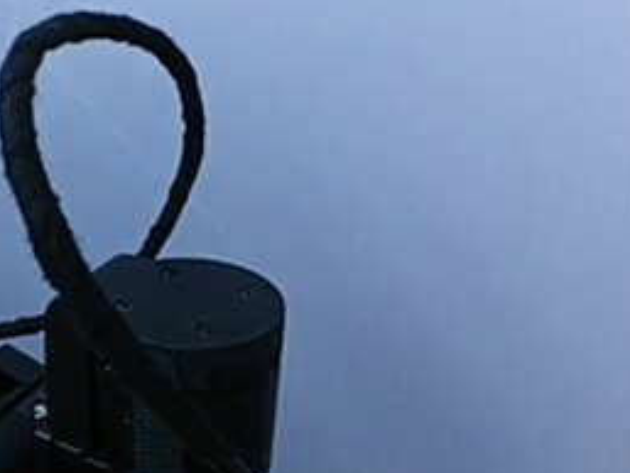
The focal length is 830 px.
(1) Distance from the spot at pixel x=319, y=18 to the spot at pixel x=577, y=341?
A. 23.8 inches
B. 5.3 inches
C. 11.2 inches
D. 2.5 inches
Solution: C
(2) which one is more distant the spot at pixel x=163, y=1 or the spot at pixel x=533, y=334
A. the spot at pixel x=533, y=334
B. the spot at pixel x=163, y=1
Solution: A
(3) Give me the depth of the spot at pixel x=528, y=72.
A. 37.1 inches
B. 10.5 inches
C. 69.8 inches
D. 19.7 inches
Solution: D
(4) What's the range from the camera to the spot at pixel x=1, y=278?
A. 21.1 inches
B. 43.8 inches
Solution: A
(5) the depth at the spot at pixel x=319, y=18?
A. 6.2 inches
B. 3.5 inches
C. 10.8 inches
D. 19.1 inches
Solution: D
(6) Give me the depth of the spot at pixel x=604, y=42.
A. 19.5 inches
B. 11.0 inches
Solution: A
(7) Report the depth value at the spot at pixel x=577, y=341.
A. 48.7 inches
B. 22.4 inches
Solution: B
